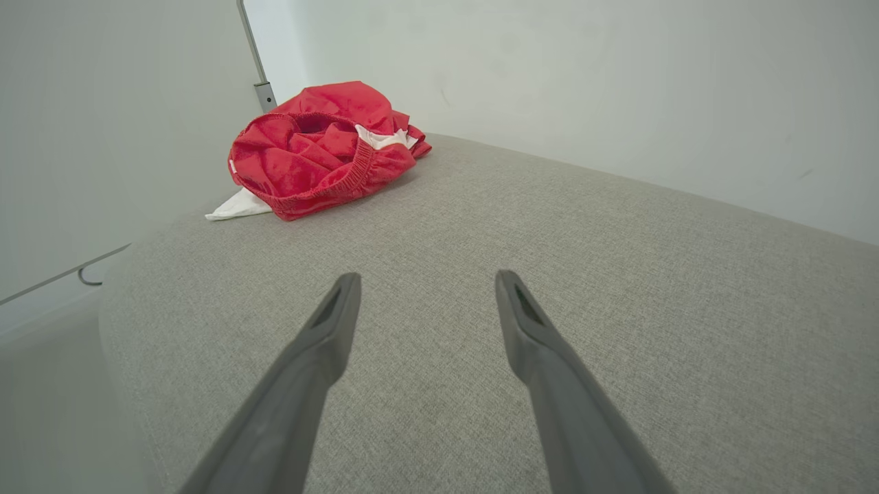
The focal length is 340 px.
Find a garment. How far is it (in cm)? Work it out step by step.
Pixel: (327, 148)
Endpoints: (252, 193), (392, 109)
Size in the image = √((392 − 252)² + (193 − 109)²) = 163 px
Real size ≈ 17.4 cm
Distance from the camera = focal length × real size / size in the image = 340 × 17.4 / 163 = 36.3 cm
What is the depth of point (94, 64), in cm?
67.2
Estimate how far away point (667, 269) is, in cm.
22.4
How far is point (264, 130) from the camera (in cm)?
34.1
